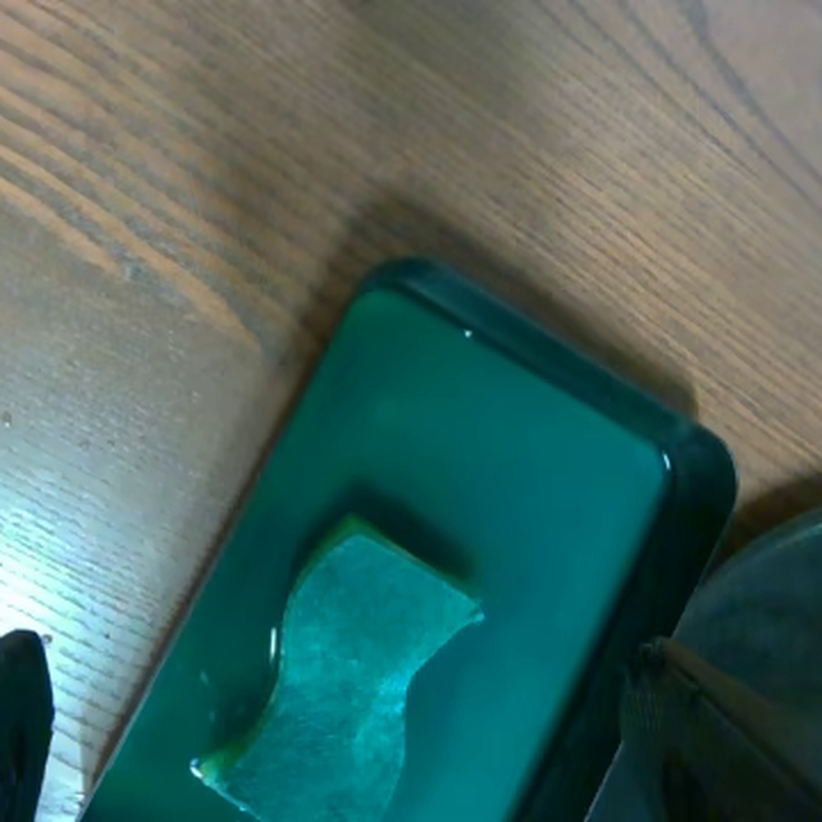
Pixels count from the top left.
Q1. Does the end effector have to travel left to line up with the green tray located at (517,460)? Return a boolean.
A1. False

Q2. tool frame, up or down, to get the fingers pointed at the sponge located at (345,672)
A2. In the gripper's own frame, pointing straight at the sponge located at (345,672) requires the gripper to move down.

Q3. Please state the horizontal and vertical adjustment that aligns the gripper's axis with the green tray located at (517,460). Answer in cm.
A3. The gripper should go 8 centimetres right and 9 centimetres down.

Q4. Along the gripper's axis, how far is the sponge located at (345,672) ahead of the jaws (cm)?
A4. 14 centimetres in the pointing direction.

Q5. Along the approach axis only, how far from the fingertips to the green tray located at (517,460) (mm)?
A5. 214 millimetres forward.

